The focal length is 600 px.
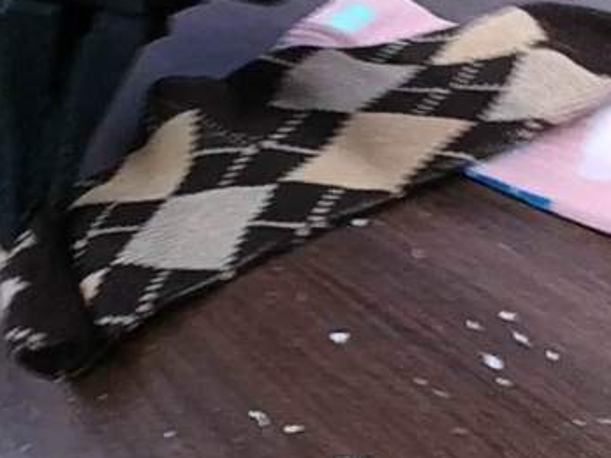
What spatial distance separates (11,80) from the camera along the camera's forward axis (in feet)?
0.506

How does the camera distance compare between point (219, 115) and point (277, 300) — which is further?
point (219, 115)

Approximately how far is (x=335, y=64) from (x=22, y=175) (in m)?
0.115

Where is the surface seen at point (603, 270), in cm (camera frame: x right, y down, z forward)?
(8.6, 1.1, 15.8)

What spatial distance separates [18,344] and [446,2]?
9.49 inches

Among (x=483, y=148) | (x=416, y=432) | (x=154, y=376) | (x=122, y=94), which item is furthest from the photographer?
(x=122, y=94)

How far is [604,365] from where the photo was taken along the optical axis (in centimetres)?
13.8

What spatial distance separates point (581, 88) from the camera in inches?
7.09

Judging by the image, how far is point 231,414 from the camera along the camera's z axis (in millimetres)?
145

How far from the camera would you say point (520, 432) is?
0.428ft

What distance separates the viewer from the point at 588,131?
18.2 cm

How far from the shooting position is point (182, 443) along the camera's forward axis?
0.141m

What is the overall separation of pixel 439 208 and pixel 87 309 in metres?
0.109

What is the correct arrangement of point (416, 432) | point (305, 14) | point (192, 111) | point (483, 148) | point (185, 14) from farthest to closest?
point (185, 14), point (305, 14), point (192, 111), point (483, 148), point (416, 432)

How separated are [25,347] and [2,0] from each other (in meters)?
0.096

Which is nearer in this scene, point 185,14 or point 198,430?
point 198,430

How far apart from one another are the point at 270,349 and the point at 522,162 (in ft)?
0.325

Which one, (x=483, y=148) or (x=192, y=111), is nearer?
(x=483, y=148)

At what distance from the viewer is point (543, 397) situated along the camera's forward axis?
0.136 meters

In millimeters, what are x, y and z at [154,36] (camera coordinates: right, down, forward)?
(-53, -69, 200)

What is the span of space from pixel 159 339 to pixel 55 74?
86 millimetres

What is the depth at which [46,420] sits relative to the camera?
15.0cm

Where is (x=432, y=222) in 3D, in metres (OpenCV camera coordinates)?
(0.038, -0.002, 0.179)
